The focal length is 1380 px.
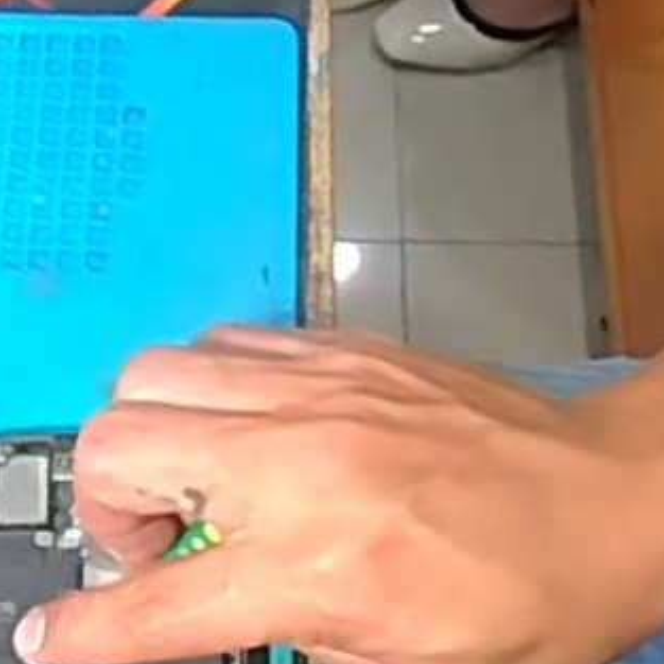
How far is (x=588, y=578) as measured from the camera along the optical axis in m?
0.296

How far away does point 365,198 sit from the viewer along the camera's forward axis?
1.225 meters

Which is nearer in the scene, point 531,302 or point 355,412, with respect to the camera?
point 355,412

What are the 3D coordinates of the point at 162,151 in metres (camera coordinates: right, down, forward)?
(-0.049, -0.052, 0.402)

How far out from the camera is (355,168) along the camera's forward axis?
123.6 cm

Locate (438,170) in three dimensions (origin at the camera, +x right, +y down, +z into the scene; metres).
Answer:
(0.091, -0.140, 1.242)

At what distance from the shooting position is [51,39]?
16.28 inches

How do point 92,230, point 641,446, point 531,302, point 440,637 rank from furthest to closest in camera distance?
1. point 531,302
2. point 92,230
3. point 641,446
4. point 440,637

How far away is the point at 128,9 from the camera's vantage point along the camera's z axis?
16.56 inches

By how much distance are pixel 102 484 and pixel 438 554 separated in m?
0.073

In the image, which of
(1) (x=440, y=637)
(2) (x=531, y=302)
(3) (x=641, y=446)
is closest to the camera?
(1) (x=440, y=637)

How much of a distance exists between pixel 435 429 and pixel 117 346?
0.109 meters

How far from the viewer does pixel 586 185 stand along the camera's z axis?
1.237 metres

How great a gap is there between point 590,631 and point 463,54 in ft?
3.391

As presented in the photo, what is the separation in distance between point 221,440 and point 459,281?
0.929 metres

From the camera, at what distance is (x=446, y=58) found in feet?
4.201

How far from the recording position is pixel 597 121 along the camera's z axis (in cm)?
125.7

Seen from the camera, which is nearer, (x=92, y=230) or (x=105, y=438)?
(x=105, y=438)

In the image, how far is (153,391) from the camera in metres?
0.307

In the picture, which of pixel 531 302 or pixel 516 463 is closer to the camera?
pixel 516 463

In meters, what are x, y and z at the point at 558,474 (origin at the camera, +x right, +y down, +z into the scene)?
(0.048, 0.031, 0.303)

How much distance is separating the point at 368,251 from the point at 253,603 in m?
0.932

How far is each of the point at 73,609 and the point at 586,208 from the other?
97.0 centimetres
